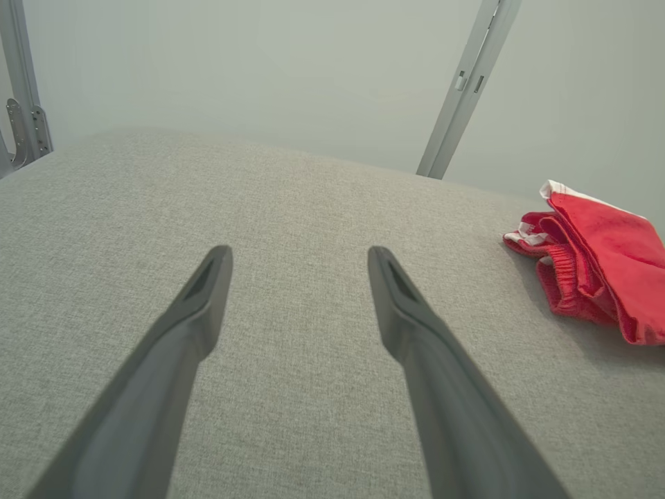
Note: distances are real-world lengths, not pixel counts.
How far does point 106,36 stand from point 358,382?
2.589ft

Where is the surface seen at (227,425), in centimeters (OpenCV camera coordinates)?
(-5.5, 9.3, 17.3)

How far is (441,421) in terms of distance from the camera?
0.069 meters

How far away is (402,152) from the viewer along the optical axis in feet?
2.664

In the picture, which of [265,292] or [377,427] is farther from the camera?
[265,292]

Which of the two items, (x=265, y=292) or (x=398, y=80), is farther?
(x=398, y=80)

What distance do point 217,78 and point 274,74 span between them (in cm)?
12.2

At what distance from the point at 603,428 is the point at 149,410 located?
0.282 meters

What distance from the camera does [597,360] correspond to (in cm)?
27.4

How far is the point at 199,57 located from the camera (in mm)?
639

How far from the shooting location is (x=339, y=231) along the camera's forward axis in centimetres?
32.3

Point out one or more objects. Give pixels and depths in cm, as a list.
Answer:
- garment (607, 269): 27.9 cm

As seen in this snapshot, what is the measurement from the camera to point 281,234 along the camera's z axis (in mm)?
297

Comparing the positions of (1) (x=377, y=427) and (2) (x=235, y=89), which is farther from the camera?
(2) (x=235, y=89)

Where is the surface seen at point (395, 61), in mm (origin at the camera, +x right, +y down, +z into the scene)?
(125, -374, 675)

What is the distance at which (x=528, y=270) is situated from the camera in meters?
0.347

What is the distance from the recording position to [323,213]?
341 millimetres

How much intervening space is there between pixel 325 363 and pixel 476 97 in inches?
28.49
